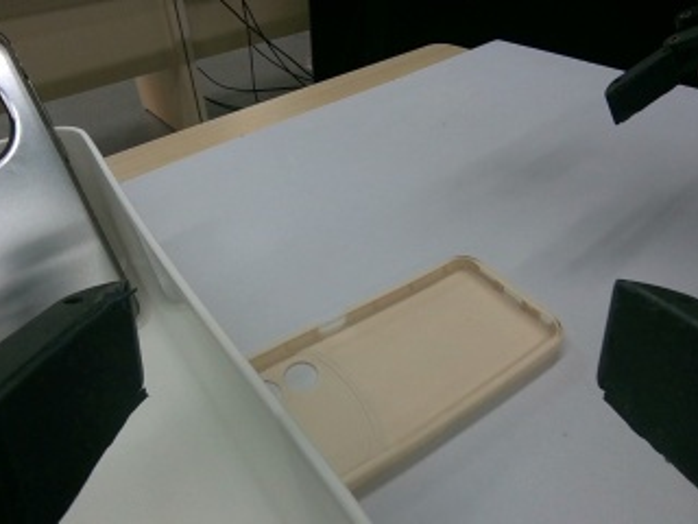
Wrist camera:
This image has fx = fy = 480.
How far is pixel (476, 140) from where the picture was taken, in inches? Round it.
17 inches

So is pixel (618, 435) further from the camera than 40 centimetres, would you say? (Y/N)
N

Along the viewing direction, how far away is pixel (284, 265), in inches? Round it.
12 inches

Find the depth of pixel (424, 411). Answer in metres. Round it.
0.23 metres

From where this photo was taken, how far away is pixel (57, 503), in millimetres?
66 millimetres

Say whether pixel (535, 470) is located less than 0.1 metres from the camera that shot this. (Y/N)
N

